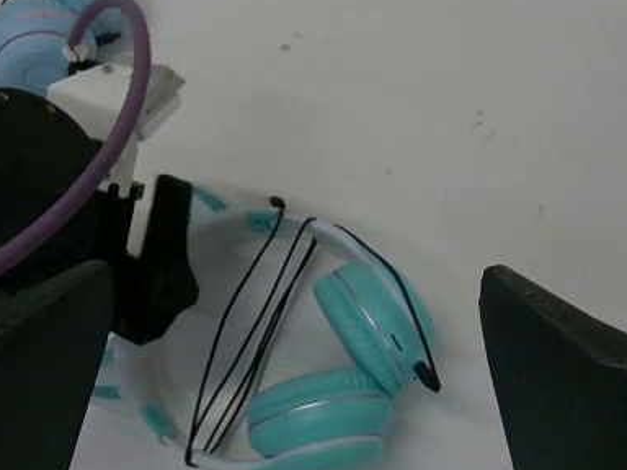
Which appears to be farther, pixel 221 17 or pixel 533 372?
pixel 221 17

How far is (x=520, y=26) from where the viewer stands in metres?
0.533

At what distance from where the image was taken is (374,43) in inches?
21.11

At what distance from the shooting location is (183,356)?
45.6cm

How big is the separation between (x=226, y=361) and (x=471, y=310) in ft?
0.573

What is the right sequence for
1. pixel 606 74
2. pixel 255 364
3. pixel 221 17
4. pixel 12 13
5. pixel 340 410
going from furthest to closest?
pixel 221 17, pixel 606 74, pixel 12 13, pixel 255 364, pixel 340 410

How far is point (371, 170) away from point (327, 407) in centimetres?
20.0

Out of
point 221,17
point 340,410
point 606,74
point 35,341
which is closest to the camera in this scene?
point 35,341

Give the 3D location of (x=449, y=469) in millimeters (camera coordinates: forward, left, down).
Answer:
(419, -88, 150)

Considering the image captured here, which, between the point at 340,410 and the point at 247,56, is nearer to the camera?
the point at 340,410

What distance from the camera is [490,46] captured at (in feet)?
1.732

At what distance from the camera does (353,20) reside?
0.546 meters

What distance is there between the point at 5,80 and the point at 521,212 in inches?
16.06

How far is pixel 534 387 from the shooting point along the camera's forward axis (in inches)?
4.46

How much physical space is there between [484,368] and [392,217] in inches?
4.91

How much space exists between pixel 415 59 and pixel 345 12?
0.255 feet

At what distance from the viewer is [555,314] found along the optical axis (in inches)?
4.28

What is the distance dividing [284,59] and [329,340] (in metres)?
0.240

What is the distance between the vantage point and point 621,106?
501 mm

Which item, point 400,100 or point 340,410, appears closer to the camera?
point 340,410

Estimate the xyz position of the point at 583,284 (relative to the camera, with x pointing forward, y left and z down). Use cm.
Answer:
(45.4, -19.2, 3.5)

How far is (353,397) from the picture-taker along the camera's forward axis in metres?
0.368

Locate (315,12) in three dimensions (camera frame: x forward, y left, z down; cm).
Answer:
(55.2, -0.2, -19.6)
